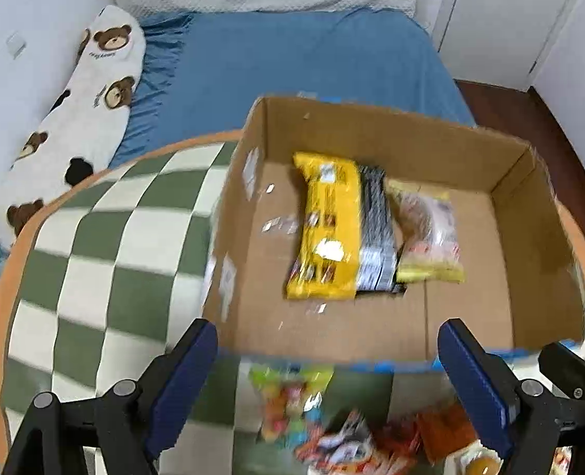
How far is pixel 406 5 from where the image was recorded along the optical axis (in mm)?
1142

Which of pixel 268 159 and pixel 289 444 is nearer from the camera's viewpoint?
pixel 289 444

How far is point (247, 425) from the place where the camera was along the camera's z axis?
0.276 metres

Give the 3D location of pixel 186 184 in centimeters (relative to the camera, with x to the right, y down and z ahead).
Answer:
(-13.3, -6.5, 38.1)

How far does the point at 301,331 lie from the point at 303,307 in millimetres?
26

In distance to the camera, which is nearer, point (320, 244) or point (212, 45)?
point (320, 244)

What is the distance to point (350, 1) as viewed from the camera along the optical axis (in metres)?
1.135

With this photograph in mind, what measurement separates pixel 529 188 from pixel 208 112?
2.868 ft

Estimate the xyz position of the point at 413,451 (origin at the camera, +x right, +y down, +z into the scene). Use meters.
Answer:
(0.117, 0.218, 0.256)

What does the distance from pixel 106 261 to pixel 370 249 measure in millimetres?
300

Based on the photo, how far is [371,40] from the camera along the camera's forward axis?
1039 millimetres

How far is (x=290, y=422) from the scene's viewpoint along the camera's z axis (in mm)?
278

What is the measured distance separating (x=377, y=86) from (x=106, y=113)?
897 mm

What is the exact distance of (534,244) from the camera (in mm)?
286

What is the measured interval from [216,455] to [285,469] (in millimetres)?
71

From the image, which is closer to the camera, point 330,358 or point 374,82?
point 330,358

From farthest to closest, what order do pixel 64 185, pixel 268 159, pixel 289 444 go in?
pixel 64 185 > pixel 268 159 > pixel 289 444

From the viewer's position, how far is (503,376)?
0.250ft

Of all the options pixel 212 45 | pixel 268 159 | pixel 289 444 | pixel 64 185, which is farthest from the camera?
pixel 212 45

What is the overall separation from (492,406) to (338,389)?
0.802 feet

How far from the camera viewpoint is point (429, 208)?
0.329 m

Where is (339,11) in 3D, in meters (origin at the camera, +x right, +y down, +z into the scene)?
(0.183, -0.984, 1.142)

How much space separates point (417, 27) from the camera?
112.2cm
